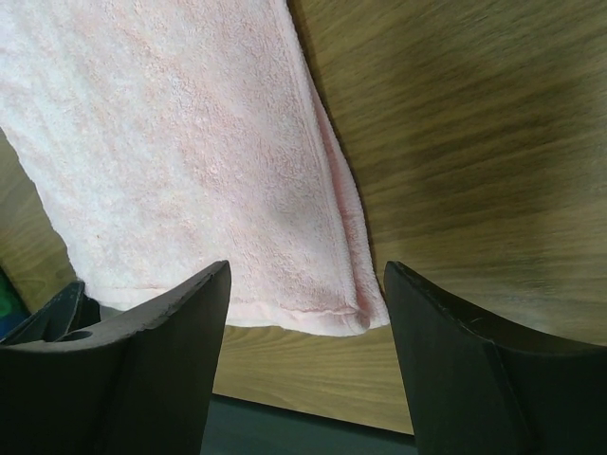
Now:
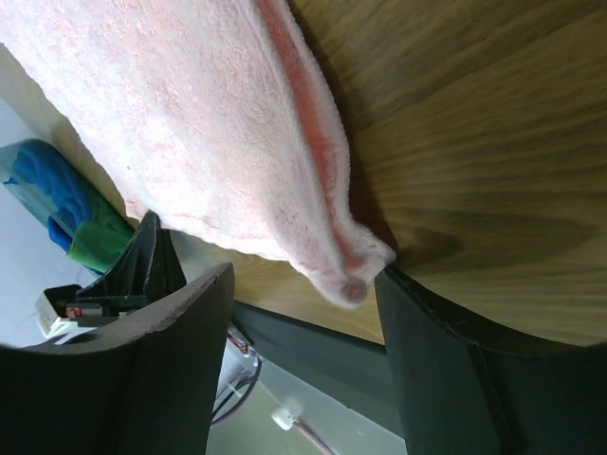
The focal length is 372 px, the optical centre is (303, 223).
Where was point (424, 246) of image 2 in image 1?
hidden
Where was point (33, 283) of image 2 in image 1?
out of view
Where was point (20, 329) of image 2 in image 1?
out of view
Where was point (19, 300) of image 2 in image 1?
out of view
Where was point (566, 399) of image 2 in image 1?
on the gripper
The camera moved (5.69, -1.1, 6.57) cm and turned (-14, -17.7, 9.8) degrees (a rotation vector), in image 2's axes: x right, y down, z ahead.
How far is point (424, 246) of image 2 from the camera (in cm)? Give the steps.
In image 1: hidden, so can't triangulate
Estimated depth ≈ 14.1 cm
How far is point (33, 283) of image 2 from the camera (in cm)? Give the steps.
In image 1: out of view, so can't triangulate
Estimated depth ≈ 71.1 cm
